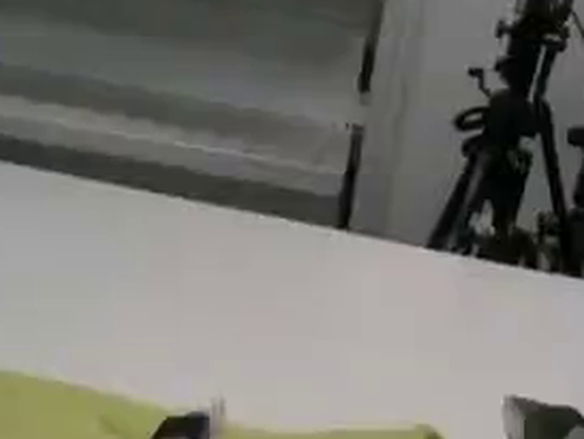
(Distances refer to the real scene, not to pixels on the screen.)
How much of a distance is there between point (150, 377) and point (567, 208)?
3.313ft

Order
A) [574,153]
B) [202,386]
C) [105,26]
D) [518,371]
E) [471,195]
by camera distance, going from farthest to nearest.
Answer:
[105,26] → [574,153] → [471,195] → [518,371] → [202,386]

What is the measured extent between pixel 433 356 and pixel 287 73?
3.598ft

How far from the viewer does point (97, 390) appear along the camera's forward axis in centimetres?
35.2

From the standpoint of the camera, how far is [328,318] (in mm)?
469

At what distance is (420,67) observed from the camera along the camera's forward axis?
5.033 ft

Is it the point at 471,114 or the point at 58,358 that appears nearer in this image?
the point at 58,358

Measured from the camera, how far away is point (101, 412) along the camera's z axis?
13.21 inches

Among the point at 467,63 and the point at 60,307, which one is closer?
the point at 60,307

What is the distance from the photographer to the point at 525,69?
113.3 centimetres

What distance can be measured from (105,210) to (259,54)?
0.904m

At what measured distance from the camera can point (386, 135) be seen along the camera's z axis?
1.527m

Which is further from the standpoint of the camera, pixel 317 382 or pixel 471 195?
pixel 471 195

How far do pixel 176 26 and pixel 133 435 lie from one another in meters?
1.268

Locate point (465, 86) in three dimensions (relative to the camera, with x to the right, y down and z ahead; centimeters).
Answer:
(37.7, -28.5, 152.7)

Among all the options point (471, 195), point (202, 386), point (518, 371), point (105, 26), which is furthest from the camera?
point (105, 26)

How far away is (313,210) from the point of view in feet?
4.822

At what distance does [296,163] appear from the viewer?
1.135 metres

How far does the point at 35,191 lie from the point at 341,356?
1.175 ft

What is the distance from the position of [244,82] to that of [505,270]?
0.979m

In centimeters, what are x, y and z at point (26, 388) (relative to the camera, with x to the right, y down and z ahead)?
(-12.7, 8.2, 34.7)

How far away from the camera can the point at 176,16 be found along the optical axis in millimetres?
1476

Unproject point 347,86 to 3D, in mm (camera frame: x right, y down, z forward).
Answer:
(115, -263, 1437)
